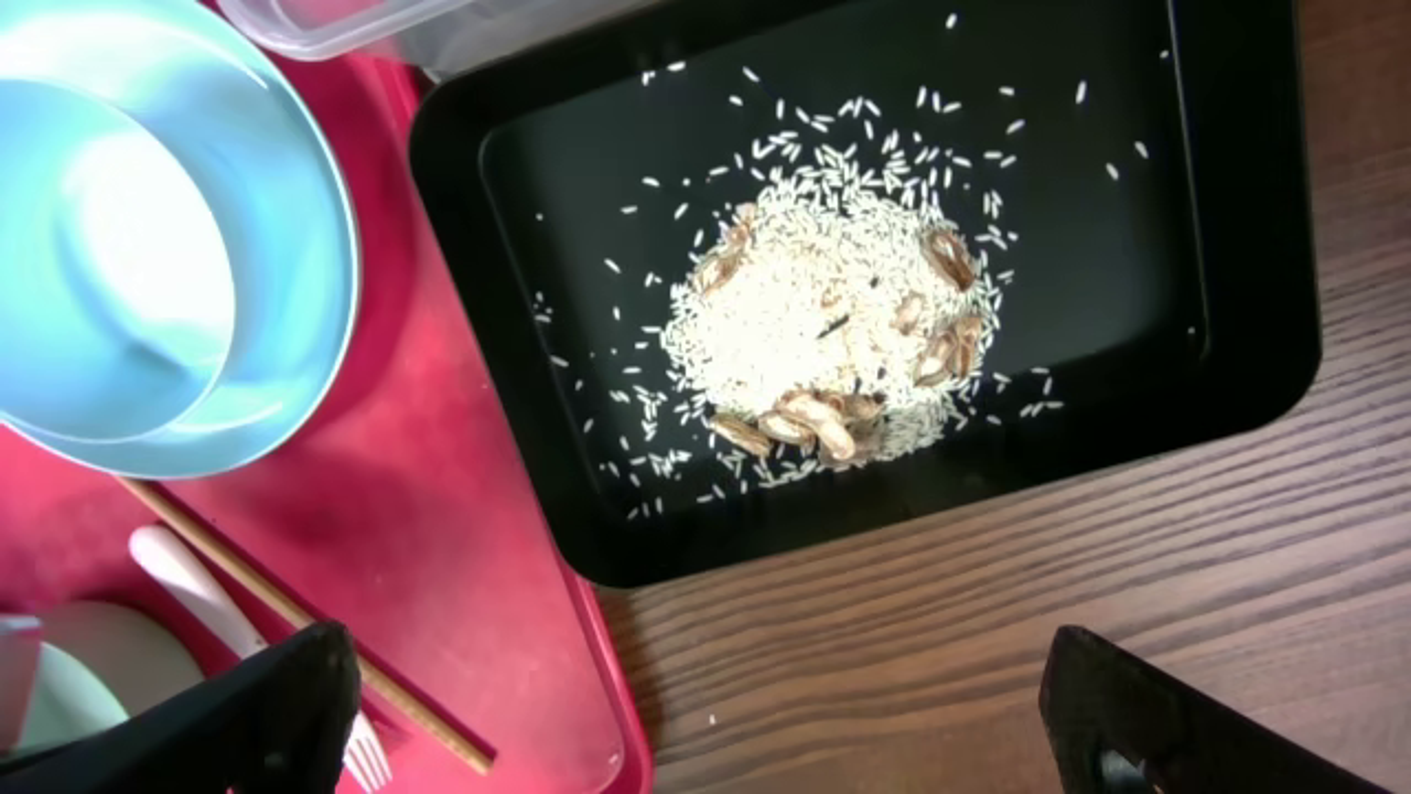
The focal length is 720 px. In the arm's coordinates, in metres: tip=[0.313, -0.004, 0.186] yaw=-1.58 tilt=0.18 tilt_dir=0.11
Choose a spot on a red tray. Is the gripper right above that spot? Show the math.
Red tray: at (384, 517)
Where the gripper would land: (711, 362)
Error right in the image ≈ -0.140 m
Error up in the image ≈ -0.071 m
Image right, in the arm's axes = (cos(yaw), sin(yaw)) = (cos(-1.58), sin(-1.58)) = (-0.009, -1.000)
Image up, in the arm's axes = (-sin(yaw), cos(yaw)) = (1.000, -0.009)
Move = error right × image right + error up × image up = -0.140 × (-0.009, -1.000) + (-0.071) × (1.000, -0.009) = (-0.070, 0.141) m
New position = tip + move = (0.313, -0.004) + (-0.070, 0.141) = (0.243, 0.137) m
Distance to move = √((-0.070)² + 0.141²) = 0.157 m
Lined up (within 0.02 m)? 0.157 ≥ 0.02, so no
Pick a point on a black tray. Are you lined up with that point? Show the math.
Black tray: at (1162, 294)
Where the gripper would land: (711, 362)
Error right in the image ≈ 0.170 m
Error up in the image ≈ 0.029 m
Image right, in the arm's axes = (cos(yaw), sin(yaw)) = (cos(-1.58), sin(-1.58)) = (-0.009, -1.000)
Image up, in the arm's axes = (-sin(yaw), cos(yaw)) = (1.000, -0.009)
Move = error right × image right + error up × image up = 0.170 × (-0.009, -1.000) + 0.029 × (1.000, -0.009) = (0.027, -0.170) m
New position = tip + move = (0.313, -0.004) + (0.027, -0.170) = (0.340, -0.174) m
Distance to move = √(0.027² + (-0.170)²) = 0.172 m
Lined up (within 0.02 m)? 0.172 ≥ 0.02, so no
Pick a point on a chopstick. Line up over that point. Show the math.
Chopstick: at (173, 514)
Where the gripper would land: (711, 362)
Error right in the image ≈ -0.232 m
Error up in the image ≈ -0.071 m
Image right, in the arm's axes = (cos(yaw), sin(yaw)) = (cos(-1.58), sin(-1.58)) = (-0.009, -1.000)
Image up, in the arm's axes = (-sin(yaw), cos(yaw)) = (1.000, -0.009)
Move = error right × image right + error up × image up = -0.232 × (-0.009, -1.000) + (-0.071) × (1.000, -0.009) = (-0.069, 0.233) m
New position = tip + move = (0.313, -0.004) + (-0.069, 0.233) = (0.244, 0.229) m
Distance to move = √((-0.069)² + 0.233²) = 0.243 m
Already lined up (within 0.02 m)? 0.243 ≥ 0.02, so no
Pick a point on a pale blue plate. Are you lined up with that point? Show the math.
Pale blue plate: at (148, 54)
Where the gripper would land: (711, 362)
Error right in the image ≈ -0.200 m
Error up in the image ≈ 0.110 m
Image right, in the arm's axes = (cos(yaw), sin(yaw)) = (cos(-1.58), sin(-1.58)) = (-0.009, -1.000)
Image up, in the arm's axes = (-sin(yaw), cos(yaw)) = (1.000, -0.009)
Move = error right × image right + error up × image up = -0.200 × (-0.009, -1.000) + 0.110 × (1.000, -0.009) = (0.112, 0.199) m
New position = tip + move = (0.313, -0.004) + (0.112, 0.199) = (0.425, 0.195) m
Distance to move = √(0.112² + 0.199²) = 0.228 m
Lined up (within 0.02 m)? 0.228 ≥ 0.02, so no
